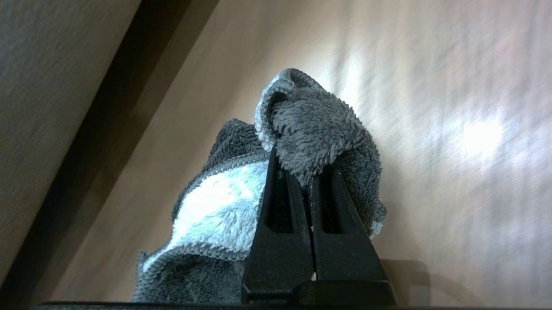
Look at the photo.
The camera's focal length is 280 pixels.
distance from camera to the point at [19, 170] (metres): 0.170
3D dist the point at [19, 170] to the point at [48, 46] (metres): 0.077
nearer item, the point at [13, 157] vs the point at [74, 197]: point at [13, 157]
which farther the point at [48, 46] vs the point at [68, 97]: point at [68, 97]
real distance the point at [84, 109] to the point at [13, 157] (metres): 0.048
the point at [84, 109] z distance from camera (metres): 0.191
